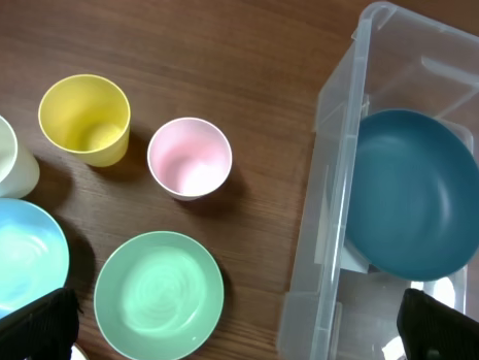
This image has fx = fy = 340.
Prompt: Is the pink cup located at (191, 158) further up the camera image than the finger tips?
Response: yes

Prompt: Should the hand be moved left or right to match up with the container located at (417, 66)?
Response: right

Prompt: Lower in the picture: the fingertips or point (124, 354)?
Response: point (124, 354)

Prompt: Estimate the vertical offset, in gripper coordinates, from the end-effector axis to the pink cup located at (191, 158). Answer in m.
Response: down 0.069 meters

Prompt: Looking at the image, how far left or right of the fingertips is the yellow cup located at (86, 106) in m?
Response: left 0.159 meters

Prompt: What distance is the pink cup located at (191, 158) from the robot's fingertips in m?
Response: approx. 0.305 meters

